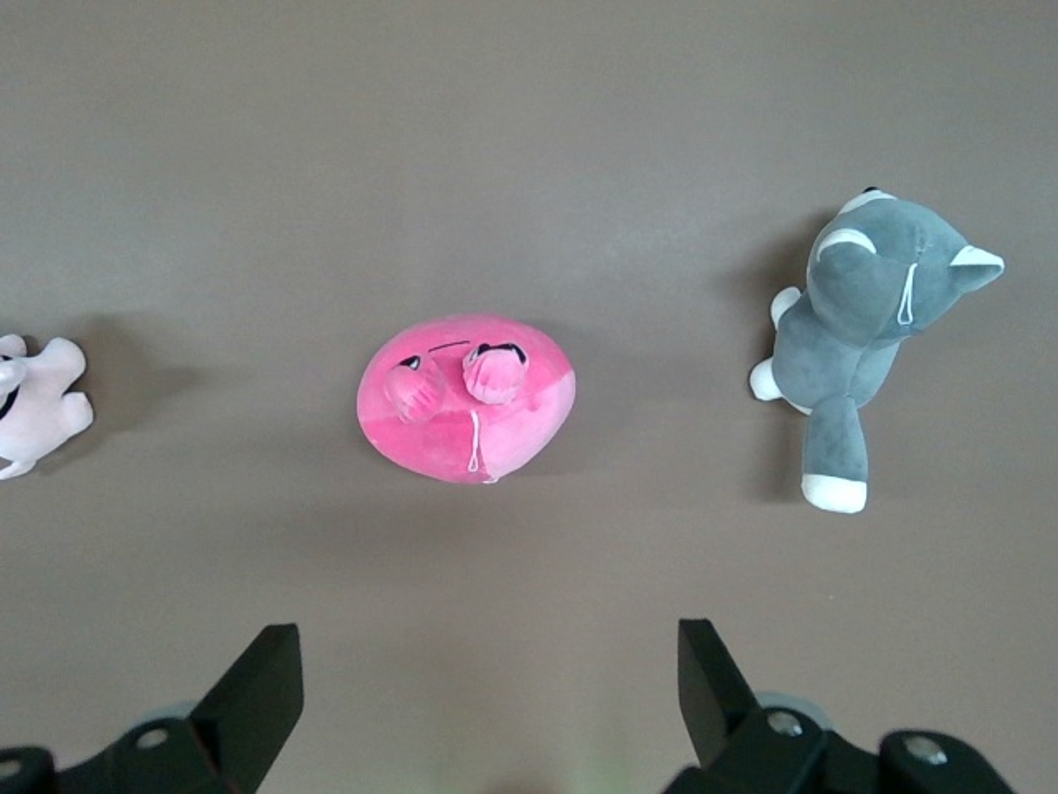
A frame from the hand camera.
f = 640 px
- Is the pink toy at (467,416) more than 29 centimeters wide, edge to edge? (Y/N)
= N
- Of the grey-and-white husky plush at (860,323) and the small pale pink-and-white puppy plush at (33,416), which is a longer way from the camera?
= small pale pink-and-white puppy plush
